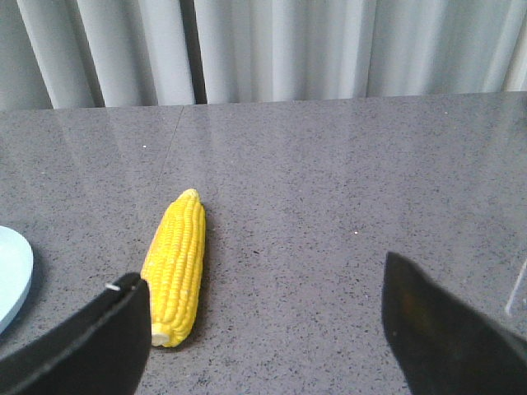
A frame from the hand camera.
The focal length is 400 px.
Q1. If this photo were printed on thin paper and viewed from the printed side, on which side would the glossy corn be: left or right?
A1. left

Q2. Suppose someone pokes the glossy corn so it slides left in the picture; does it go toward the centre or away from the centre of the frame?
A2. away from the centre

